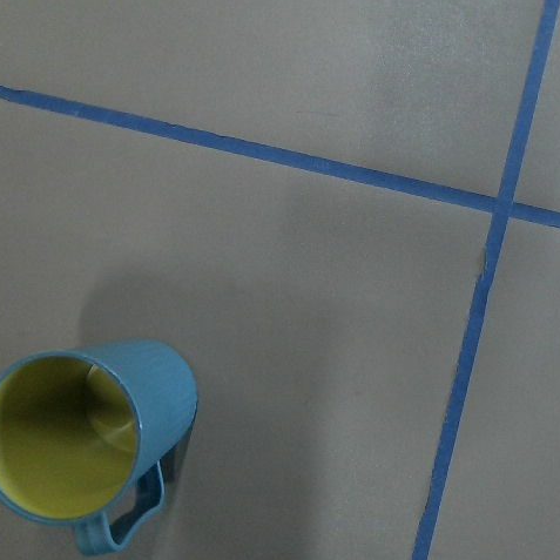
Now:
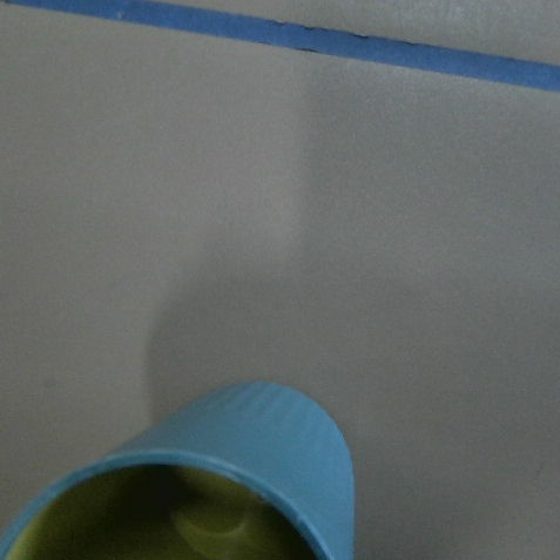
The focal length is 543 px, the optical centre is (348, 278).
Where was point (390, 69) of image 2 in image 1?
[235, 157]
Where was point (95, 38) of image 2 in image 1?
[61, 126]
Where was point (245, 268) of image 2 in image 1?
[142, 270]
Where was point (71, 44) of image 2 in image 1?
[46, 129]
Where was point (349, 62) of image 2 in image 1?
[211, 151]
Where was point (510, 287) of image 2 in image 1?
[297, 290]
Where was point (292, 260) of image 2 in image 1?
[170, 267]
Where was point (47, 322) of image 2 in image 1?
[21, 295]
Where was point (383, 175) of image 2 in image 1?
[227, 220]
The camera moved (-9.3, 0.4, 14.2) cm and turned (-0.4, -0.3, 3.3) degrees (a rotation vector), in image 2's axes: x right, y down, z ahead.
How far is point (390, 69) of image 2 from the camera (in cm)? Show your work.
Match in image 1: (235, 157)
Lens distortion: small
Without the rotation = (235, 157) rotated by (0.4, 0.3, -3.3) degrees = (231, 160)
Shift in x = 231 - 390 = -159 px
Pixels from centre = 231 - 348 = -117 px
Depth = (focal length * move right - pixels from centre * move ahead) / shift = (543 * (-9.3) - (-117) * 14.2) / (-159) = (-5049.9 - (-1661.4)) / (-159) = -3388.5 / (-159) = 21.3 cm
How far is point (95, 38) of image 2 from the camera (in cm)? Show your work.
Match in image 1: (61, 126)
Lens distortion: small
Without the rotation = (61, 126) rotated by (0.4, 0.3, -3.3) degrees = (56, 139)
Shift in y = 139 - 38 = 101 px
Pixels from centre = 139 - 278 = -139 px
Depth = (focal length * move down - pixels from centre * move ahead) / shift = (543 * 0.4 - (-139) * 14.2) / 101 = (217.2 - (-1973.8)) / 101 = 2191 / 101 = 21.7 cm
